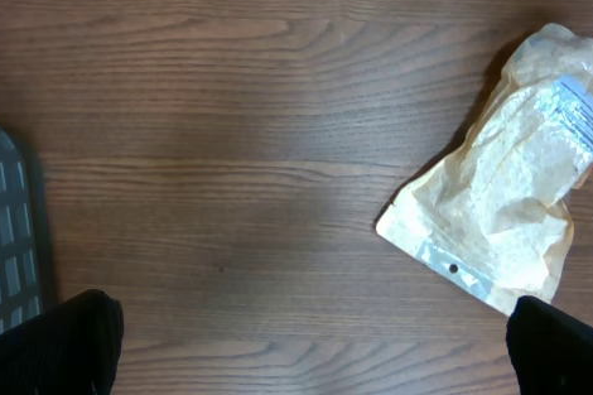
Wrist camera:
measured fingertip distance to the packet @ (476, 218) - 27 cm
